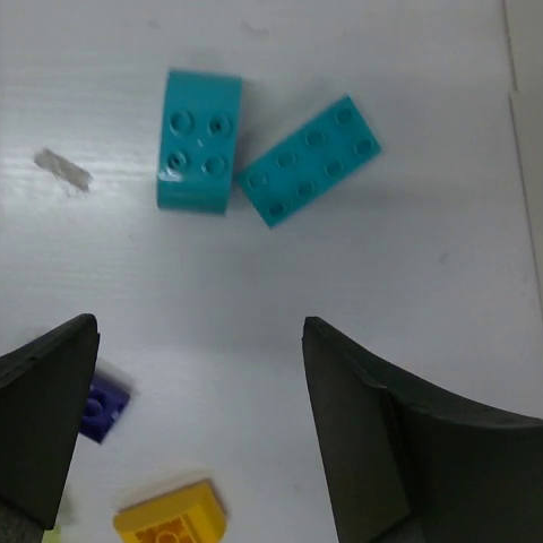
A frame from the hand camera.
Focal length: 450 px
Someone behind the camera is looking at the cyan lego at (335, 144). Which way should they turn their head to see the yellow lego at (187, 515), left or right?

left

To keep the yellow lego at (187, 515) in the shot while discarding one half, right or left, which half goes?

right

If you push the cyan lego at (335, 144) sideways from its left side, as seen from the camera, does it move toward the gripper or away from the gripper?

away from the gripper

